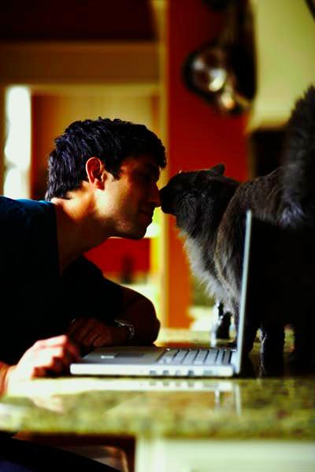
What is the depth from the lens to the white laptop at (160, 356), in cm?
174.3
